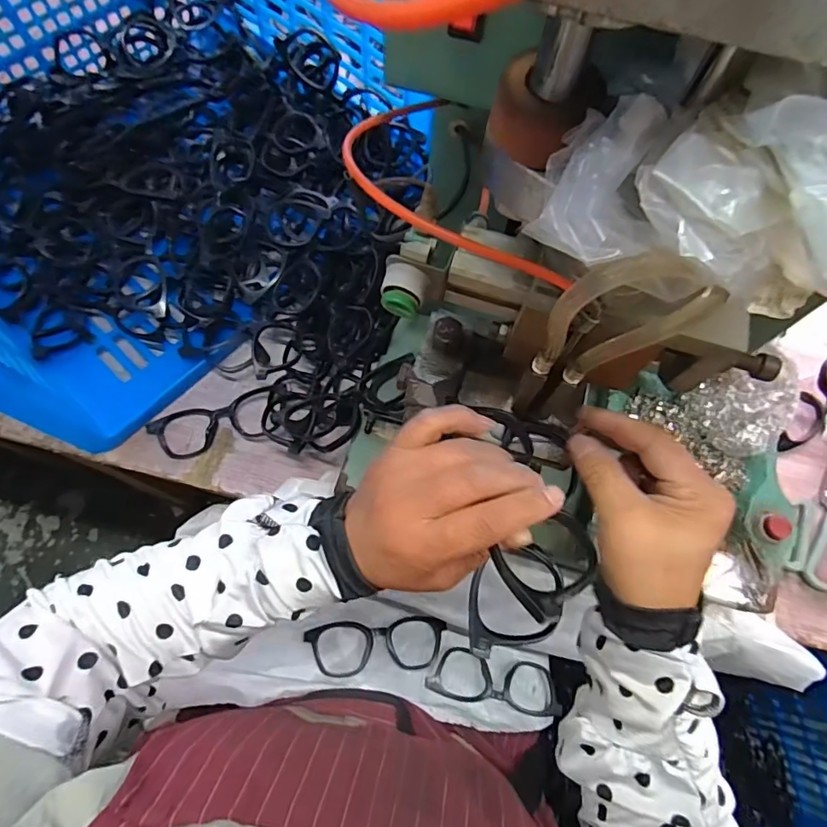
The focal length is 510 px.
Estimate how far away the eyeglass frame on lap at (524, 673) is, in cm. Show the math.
Opposite edges: (426, 679), (561, 709)
Physical size ≈ 14.1 cm
Apparent size = √((561 − 426)² + (709 − 679)²) = 138 px
Distance from the camera = focal length × physical size ÷ apparent size = 510 × 14.1 ÷ 138 = 52.1 cm
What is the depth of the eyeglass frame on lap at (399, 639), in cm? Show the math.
Opposite edges: (303, 641), (446, 628)
Physical size ≈ 14.0 cm
Apparent size = √((446 − 303)² + (641 − 628)²) = 144 px
Distance from the camera = focal length × physical size ÷ apparent size = 510 × 14.0 ÷ 144 = 49.6 cm
